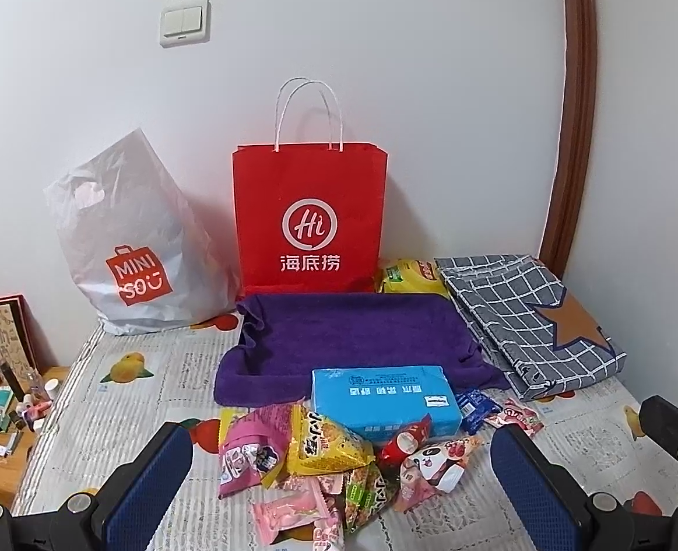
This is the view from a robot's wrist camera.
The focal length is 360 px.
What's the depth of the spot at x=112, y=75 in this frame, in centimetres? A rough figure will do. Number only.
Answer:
48
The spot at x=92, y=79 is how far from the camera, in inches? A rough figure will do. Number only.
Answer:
19
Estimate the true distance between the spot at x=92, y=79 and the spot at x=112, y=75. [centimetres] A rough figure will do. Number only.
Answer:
4
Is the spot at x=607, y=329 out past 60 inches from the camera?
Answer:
No
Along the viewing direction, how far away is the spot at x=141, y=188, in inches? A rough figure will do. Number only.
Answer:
16
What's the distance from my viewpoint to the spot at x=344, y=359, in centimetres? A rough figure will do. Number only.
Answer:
49
